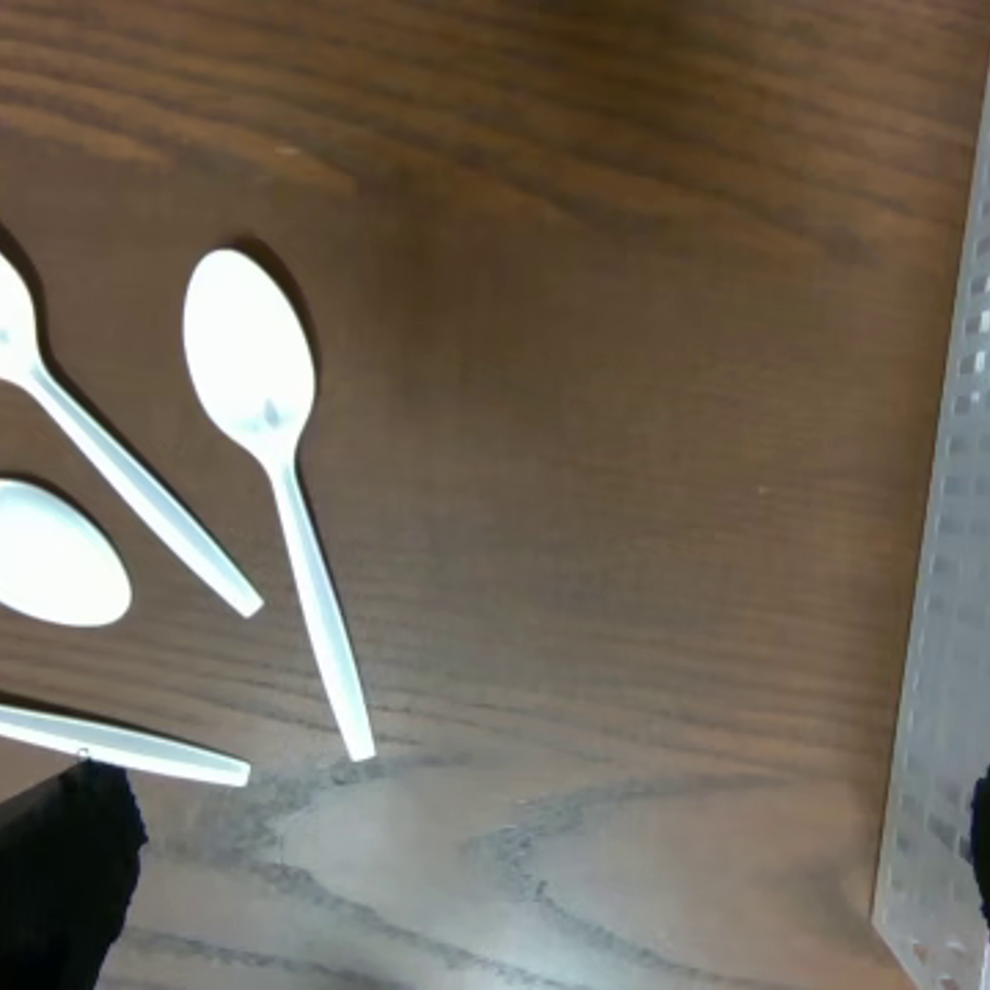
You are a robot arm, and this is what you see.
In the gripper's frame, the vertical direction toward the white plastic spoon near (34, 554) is down.
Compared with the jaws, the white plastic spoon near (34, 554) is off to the left.
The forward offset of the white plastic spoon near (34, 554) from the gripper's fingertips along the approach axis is 175 mm.
